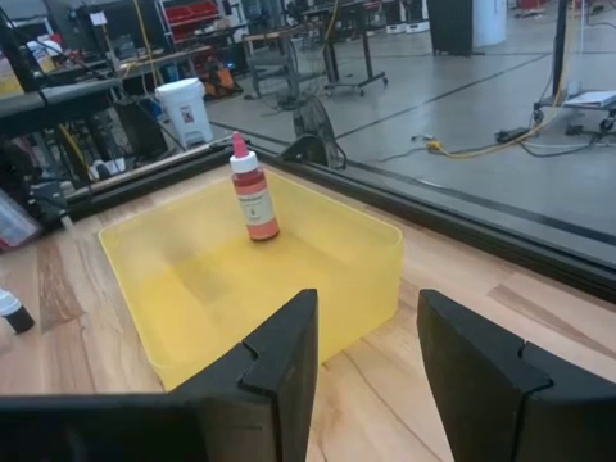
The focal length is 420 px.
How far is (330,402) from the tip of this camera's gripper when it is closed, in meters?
0.181

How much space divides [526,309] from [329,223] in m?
0.183

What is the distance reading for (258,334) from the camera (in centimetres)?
7.9

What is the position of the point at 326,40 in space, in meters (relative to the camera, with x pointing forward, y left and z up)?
(3.743, -0.171, 1.719)

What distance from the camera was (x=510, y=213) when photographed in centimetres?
200.1

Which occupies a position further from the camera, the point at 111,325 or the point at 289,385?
the point at 111,325

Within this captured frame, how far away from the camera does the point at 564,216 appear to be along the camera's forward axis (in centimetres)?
187.4

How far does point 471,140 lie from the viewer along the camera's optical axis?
2678 millimetres

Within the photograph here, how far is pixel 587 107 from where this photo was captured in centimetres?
249.8

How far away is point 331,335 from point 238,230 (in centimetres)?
23.2

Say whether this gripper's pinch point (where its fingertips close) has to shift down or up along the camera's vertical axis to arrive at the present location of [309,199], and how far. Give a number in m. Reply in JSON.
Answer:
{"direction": "up", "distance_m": 0.050}

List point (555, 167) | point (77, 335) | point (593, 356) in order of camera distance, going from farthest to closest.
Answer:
point (555, 167)
point (77, 335)
point (593, 356)

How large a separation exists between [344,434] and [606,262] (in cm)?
23.1

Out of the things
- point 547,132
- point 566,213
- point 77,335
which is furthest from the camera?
point 547,132

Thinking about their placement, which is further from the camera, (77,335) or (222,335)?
(77,335)

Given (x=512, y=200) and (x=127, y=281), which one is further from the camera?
(x=512, y=200)

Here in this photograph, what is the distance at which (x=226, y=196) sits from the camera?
1.521 feet

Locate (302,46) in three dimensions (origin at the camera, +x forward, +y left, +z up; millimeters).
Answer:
(3794, 49, 1678)

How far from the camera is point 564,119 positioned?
8.890 ft

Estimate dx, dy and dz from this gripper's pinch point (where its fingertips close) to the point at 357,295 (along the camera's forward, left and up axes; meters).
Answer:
(0.174, -0.018, -0.025)

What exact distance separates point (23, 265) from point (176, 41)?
3.445 m

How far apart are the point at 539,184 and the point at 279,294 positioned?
222.7 cm

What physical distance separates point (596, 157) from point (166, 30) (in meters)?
3.204

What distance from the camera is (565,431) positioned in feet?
0.156

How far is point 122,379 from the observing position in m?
0.326

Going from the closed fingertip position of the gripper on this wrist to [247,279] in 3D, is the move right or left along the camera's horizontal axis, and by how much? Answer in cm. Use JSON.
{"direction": "left", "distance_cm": 7.5}

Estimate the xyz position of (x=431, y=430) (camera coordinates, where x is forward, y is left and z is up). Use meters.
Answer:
(0.231, -0.071, -0.114)
